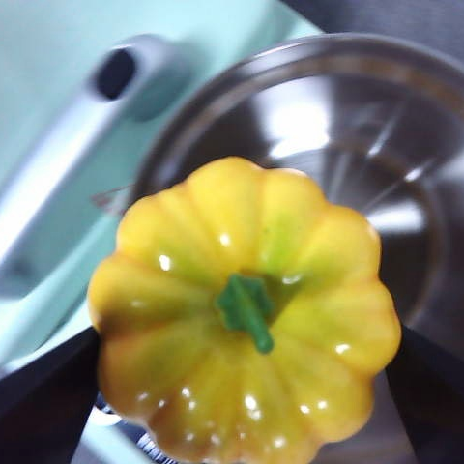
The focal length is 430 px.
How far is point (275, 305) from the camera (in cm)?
9.4
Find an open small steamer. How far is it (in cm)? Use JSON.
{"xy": [449, 193], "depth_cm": 17.9}
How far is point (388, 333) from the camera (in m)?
0.093
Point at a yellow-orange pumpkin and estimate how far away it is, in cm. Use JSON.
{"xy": [246, 308], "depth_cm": 8.3}
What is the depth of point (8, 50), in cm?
22.7
